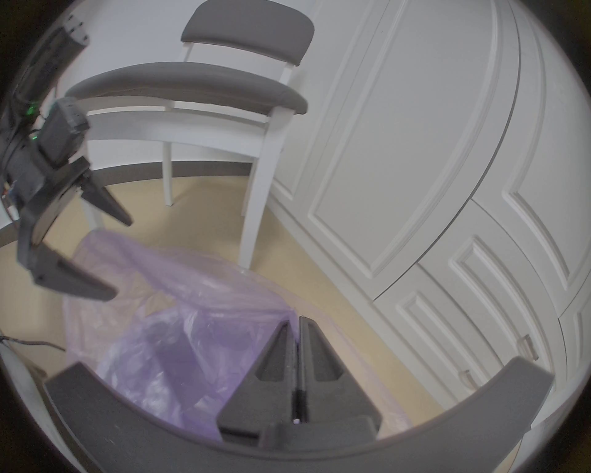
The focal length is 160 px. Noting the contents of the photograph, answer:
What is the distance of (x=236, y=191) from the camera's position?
2.661 feet

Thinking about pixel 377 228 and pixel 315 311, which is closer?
pixel 377 228

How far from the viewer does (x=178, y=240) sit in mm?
446

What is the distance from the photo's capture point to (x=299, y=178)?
0.569m

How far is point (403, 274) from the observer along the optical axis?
350 mm

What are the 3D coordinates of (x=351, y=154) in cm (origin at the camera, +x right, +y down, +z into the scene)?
(15.7, -22.8, 39.8)

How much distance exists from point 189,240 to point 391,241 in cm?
59.5

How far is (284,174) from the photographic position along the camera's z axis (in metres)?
0.632

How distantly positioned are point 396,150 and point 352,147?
0.407 ft

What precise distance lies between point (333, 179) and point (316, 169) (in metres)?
0.077

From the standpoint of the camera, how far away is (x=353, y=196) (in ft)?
1.389

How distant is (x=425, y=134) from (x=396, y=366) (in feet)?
2.059

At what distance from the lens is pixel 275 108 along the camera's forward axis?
0.156m

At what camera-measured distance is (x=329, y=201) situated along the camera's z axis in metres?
0.489

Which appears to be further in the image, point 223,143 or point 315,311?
point 315,311

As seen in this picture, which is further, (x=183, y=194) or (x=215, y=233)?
(x=183, y=194)

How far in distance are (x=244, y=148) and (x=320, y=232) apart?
401mm

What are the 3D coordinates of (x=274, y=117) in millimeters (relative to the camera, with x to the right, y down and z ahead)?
(-25, -143, 164)

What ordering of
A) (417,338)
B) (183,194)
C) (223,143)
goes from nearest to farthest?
(223,143) → (417,338) → (183,194)

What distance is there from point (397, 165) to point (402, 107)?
146 millimetres

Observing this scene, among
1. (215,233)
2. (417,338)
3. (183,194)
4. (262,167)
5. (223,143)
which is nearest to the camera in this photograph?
(223,143)

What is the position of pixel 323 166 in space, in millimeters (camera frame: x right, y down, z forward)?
(92, -225, 477)

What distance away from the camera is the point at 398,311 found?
1.198ft
